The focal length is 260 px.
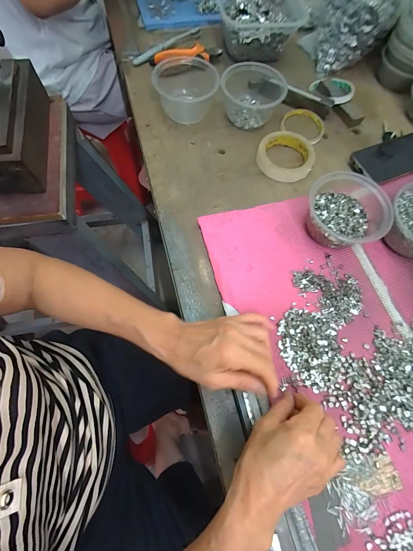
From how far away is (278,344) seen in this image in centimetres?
34.9

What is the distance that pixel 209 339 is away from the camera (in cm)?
28.0

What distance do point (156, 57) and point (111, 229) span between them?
2.452 feet

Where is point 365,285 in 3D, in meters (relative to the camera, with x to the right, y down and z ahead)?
(0.237, 0.016, 0.389)

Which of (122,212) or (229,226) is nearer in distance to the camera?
(229,226)

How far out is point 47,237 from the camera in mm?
514

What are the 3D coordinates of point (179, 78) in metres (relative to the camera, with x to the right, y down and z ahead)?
(-0.055, -0.401, 0.533)

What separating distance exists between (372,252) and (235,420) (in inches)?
12.63

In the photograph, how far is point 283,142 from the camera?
0.486m

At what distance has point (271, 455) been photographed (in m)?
0.240

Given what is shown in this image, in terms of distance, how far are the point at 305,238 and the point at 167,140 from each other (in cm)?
30.2

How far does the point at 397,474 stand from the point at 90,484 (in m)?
0.378

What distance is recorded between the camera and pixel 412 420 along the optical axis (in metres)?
0.320

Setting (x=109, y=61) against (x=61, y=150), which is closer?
(x=61, y=150)

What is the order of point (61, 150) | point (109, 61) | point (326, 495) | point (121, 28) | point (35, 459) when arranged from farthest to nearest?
point (109, 61) → point (121, 28) → point (61, 150) → point (326, 495) → point (35, 459)

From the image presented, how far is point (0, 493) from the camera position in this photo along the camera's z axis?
8.11 inches

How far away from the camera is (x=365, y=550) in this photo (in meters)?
0.276

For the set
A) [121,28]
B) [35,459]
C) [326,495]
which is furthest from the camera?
[121,28]

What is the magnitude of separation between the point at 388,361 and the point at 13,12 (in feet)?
3.241

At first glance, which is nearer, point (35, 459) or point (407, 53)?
point (35, 459)

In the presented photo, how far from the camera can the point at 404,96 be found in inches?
22.32

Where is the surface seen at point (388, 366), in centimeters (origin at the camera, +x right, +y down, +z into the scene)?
(23.8, 11.9, 34.2)

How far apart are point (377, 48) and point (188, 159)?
0.500 m
